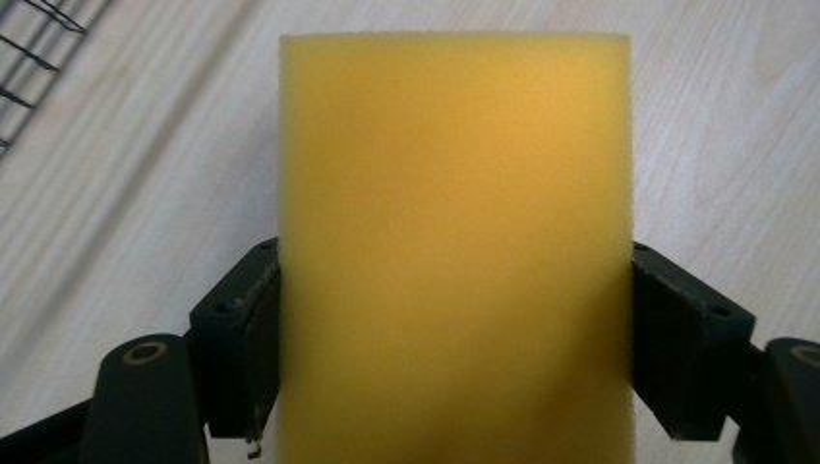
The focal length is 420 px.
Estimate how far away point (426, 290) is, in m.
0.073
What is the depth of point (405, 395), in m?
0.075
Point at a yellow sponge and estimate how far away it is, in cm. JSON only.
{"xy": [457, 242], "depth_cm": 7.2}
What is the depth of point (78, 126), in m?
0.123
